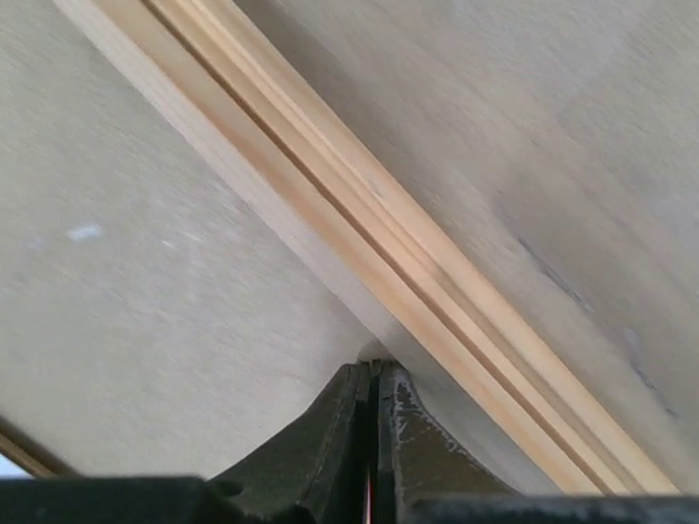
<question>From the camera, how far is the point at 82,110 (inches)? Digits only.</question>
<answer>5.7</answer>
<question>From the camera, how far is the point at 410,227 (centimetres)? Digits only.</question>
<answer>13.2</answer>
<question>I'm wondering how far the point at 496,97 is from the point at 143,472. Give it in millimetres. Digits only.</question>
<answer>138</answer>
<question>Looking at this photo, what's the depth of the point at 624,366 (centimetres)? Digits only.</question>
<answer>13.8</answer>
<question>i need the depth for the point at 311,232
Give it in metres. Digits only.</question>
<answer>0.127</answer>
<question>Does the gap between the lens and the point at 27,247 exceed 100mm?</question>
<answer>Yes</answer>
